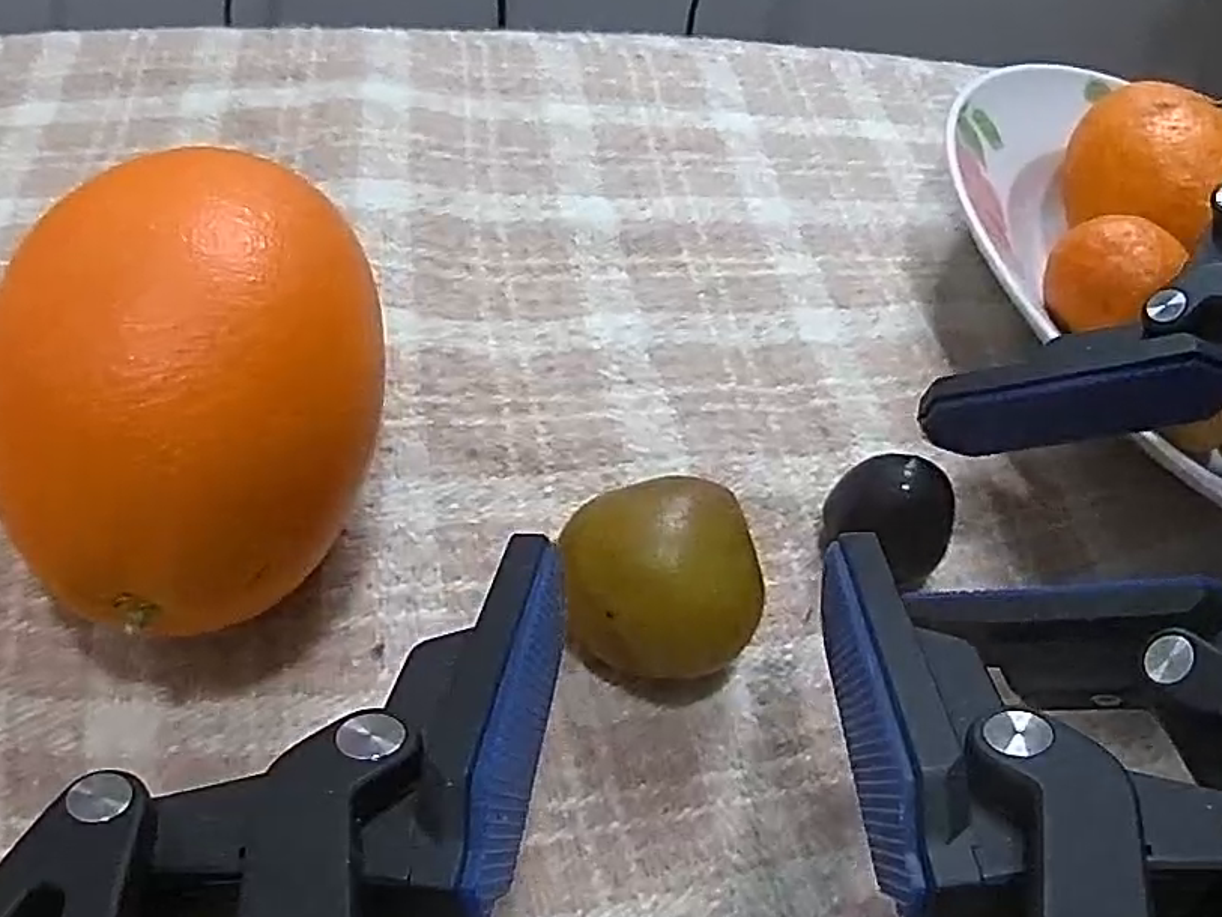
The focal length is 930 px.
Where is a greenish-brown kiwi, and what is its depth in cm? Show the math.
Pixel: (665, 581)
Edges: (652, 478), (674, 688)
Size in the image = sqrt((674 - 652)^2 + (688 - 478)^2) = 211 px
True size ≈ 3.3 cm
Depth = focal length * true size / size in the image = 930 * 3.3 / 211 = 14.5 cm
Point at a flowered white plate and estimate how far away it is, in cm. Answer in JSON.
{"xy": [992, 167], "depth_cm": 23.9}
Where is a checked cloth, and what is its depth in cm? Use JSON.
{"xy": [564, 167], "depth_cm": 22.9}
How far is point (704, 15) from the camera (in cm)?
49.6
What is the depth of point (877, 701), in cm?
8.8
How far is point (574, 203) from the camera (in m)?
0.22
